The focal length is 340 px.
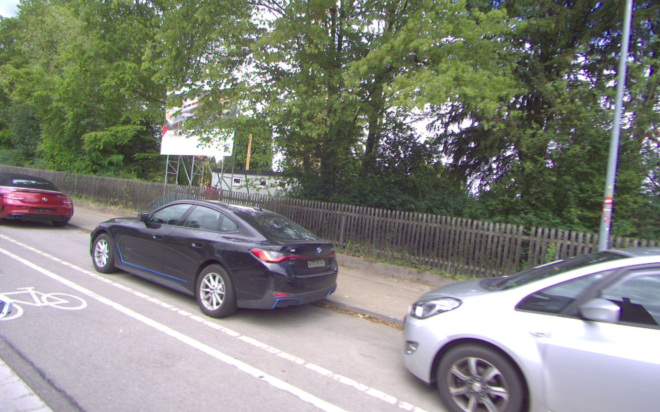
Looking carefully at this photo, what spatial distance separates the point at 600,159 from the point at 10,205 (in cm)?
1418

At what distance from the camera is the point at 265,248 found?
415 centimetres

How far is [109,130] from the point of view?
15.9 meters

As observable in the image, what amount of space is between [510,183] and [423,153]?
6.98 feet

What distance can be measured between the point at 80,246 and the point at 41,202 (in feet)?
9.30

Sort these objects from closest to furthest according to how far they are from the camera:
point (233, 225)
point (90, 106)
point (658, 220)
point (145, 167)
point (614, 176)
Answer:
point (233, 225), point (614, 176), point (658, 220), point (90, 106), point (145, 167)

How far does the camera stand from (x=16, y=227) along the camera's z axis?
9.49m

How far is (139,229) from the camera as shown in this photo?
212 inches

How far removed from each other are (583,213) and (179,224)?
23.9 feet

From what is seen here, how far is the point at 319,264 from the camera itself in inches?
194

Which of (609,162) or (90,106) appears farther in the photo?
(90,106)

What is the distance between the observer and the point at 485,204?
9036mm

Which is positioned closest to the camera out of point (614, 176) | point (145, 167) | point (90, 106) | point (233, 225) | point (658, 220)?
point (233, 225)

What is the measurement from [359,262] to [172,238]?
15.0 ft

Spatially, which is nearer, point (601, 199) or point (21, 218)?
point (601, 199)

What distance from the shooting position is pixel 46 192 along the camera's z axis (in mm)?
10038

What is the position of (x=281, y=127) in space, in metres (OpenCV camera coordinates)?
(-1.33, -2.23, 8.97)

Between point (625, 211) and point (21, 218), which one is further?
point (21, 218)

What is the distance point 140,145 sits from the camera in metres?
19.2

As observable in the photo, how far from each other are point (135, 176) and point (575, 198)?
17495 mm

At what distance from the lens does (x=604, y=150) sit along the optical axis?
6.34m

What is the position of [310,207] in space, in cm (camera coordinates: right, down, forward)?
(-59, -22, 946)

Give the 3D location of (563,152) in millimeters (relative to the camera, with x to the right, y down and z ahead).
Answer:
(4896, -1280, 7168)
